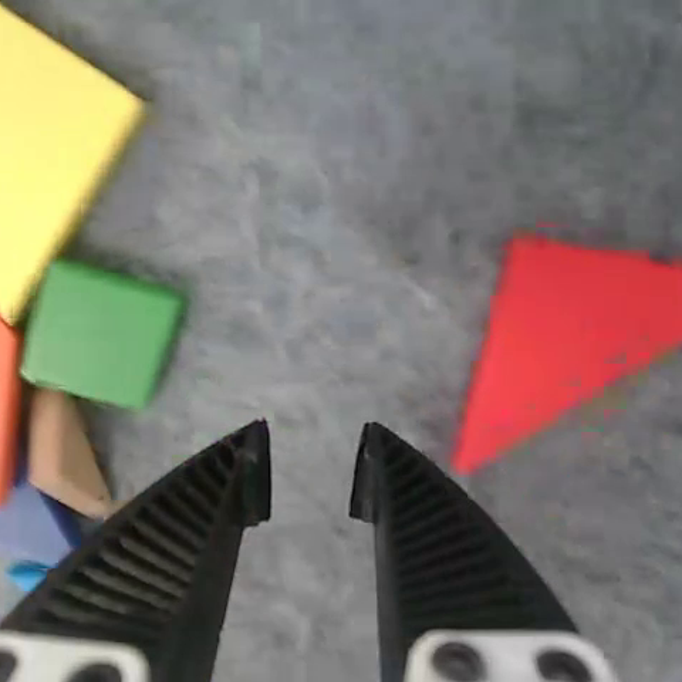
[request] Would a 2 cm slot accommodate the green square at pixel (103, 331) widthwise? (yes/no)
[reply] No.
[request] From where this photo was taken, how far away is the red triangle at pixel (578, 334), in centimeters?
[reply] 17.5 cm.
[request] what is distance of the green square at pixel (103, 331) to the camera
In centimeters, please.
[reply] 17.2 cm.
